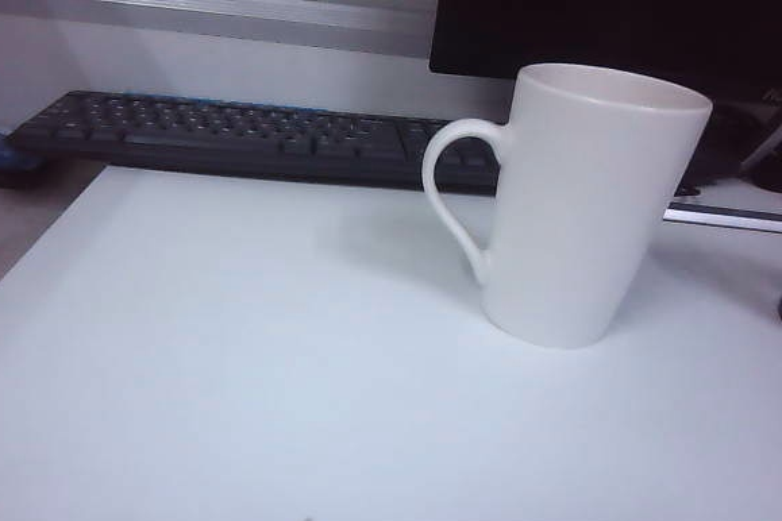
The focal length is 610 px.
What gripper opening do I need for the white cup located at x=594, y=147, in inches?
~4.3 in
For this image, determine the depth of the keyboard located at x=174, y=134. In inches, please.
~18.2 in
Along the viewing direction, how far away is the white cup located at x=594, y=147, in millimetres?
~242 mm
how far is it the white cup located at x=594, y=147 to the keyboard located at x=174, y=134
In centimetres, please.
~32.9 cm
